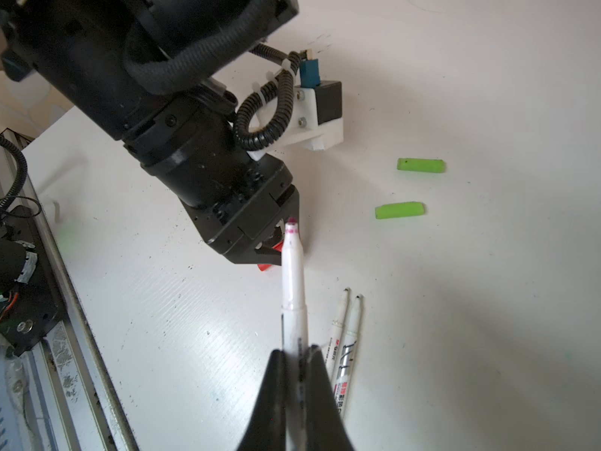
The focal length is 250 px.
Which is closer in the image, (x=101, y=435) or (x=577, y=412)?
(x=577, y=412)

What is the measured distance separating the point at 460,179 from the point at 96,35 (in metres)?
0.286

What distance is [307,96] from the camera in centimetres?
18.0

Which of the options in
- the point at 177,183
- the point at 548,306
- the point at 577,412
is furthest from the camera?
the point at 548,306

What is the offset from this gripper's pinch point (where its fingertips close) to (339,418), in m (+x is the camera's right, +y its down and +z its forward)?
(0.014, -0.003, -0.029)

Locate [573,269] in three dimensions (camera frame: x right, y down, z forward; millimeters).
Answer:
(214, 32, 209)

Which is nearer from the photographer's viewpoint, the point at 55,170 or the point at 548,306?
the point at 548,306

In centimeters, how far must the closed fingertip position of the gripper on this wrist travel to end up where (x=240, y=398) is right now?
15.7

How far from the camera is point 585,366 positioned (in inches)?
7.37

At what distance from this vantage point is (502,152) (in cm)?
25.4

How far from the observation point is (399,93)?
30.1cm

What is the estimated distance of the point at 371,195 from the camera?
26.1cm

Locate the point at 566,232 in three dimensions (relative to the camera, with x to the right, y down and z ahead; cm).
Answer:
(21.9, 0.5, 21.9)

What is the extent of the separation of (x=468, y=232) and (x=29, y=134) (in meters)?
0.729

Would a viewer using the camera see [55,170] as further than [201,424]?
Yes

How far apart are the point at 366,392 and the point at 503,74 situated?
336 millimetres

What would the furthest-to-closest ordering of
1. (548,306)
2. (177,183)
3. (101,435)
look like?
(101,435)
(548,306)
(177,183)

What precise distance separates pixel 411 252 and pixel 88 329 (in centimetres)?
34.7

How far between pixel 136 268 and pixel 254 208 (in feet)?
0.676

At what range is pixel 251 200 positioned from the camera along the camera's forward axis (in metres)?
0.160

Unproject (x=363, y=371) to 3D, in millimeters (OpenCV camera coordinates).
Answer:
(51, 109, 209)

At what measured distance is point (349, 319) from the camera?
0.223m

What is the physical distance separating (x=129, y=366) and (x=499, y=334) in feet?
1.076

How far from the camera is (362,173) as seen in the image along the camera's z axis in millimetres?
272

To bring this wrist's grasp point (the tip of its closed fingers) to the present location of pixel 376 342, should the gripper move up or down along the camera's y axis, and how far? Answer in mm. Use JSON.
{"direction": "down", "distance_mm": 41}

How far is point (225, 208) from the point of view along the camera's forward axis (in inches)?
6.43

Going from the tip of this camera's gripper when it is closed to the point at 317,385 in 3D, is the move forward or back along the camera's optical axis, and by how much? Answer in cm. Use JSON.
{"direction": "back", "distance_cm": 2.0}
